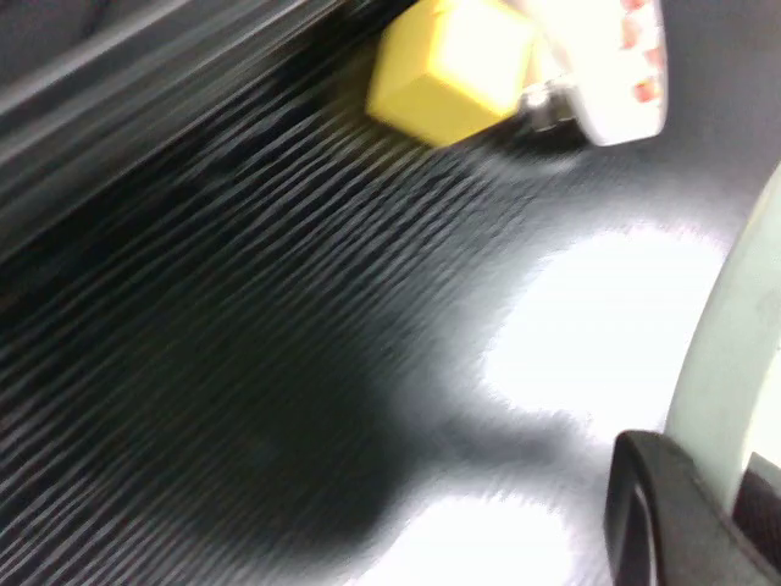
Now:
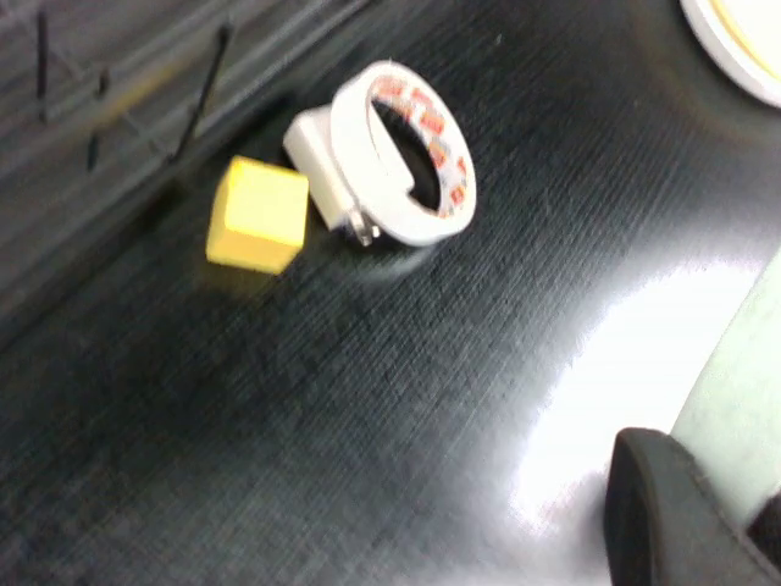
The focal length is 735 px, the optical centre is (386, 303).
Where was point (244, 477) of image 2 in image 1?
[388, 390]
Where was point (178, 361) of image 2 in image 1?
[328, 236]
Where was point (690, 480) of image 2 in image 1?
on the gripper
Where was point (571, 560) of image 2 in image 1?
hidden
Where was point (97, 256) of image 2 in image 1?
[243, 81]
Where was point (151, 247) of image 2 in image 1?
[306, 83]
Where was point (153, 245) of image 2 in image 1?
[308, 82]
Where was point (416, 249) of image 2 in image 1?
[581, 150]
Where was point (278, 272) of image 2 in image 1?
[441, 147]
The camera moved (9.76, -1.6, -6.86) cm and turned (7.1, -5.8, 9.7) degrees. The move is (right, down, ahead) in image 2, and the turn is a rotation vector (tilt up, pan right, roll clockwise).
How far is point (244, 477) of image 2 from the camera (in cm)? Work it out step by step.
Same point in image 1: (388, 390)
Lens distortion: small
Corrected for the turn = (388, 390) rotated by (-7.1, 5.8, -9.7) degrees = (486, 477)
Disparity in x = 486 - 244 = 242 px
Pixels from centre = 486 - 386 = 100 px
Depth = (focal length · move right - pixels from centre · move ahead) / disparity = (735 · 9.76 - 100 · (-6.86)) / 242 = (7173.6 - (-686)) / 242 = 7859.6 / 242 = 32.5 cm
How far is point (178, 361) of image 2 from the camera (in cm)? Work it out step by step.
Same point in image 1: (328, 236)
Lens distortion: small
Corrected for the turn = (328, 236) rotated by (-7.1, 5.8, -9.7) degrees = (400, 331)
Disparity in x = 400 - 178 = 222 px
Pixels from centre = 400 - 386 = 14 px
Depth = (focal length · move right - pixels from centre · move ahead) / disparity = (735 · 9.76 - 14 · (-6.86)) / 222 = (7173.6 - (-96.04)) / 222 = 7269.64 / 222 = 32.7 cm
